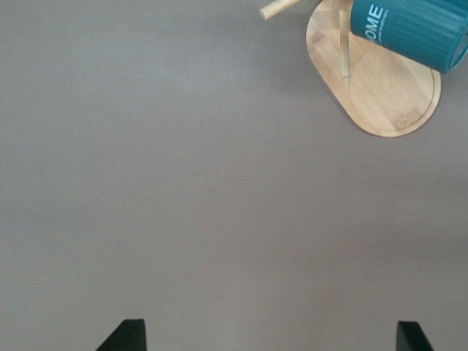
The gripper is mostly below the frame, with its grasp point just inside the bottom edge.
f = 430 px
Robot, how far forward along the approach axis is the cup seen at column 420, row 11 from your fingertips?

About 200 mm, forward only.

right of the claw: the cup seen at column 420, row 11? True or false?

true

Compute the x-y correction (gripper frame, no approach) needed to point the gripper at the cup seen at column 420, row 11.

Move the gripper 111 mm right and 189 mm up.

